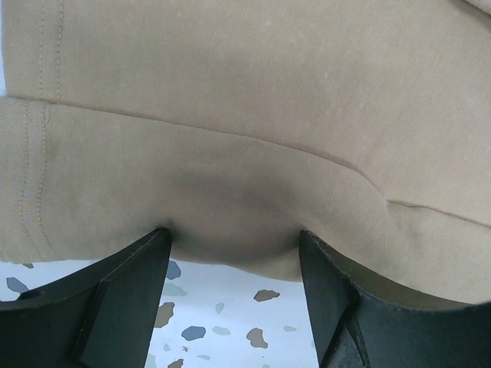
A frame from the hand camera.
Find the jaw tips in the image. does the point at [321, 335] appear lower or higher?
lower
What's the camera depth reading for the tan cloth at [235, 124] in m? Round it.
about 0.14 m
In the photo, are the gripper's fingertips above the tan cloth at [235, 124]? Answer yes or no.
no
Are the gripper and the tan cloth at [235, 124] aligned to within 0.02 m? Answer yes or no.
no
